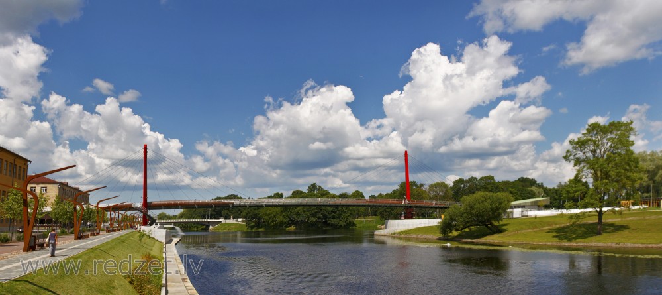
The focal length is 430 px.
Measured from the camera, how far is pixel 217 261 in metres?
58.6

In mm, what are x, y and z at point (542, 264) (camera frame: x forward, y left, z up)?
(48531, -24148, -13302)

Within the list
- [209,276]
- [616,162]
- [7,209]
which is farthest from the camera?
[616,162]

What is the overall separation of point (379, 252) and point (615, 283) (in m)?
39.2

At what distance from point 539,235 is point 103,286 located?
7523 centimetres

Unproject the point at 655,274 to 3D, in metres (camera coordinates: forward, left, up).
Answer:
(39.09, -29.86, -11.63)

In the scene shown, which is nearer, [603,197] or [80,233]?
[80,233]

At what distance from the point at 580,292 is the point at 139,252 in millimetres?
47024

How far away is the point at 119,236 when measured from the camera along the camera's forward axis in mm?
63938

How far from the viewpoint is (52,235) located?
2972 centimetres

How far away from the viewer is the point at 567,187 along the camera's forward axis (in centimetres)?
7356

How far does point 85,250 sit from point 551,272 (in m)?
43.4

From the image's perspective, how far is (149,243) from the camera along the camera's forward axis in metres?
71.5

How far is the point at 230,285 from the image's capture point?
127 feet

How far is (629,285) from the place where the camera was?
3466cm

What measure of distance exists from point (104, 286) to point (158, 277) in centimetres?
837

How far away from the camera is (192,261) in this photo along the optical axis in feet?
193

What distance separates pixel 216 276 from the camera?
44000mm

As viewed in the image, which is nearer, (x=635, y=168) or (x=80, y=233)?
(x=80, y=233)

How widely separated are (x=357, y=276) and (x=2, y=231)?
235ft

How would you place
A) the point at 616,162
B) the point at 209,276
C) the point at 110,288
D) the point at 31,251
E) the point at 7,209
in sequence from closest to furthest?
the point at 110,288 < the point at 31,251 < the point at 209,276 < the point at 7,209 < the point at 616,162

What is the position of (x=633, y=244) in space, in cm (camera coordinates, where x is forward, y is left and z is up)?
(6334, -4513, -1440)
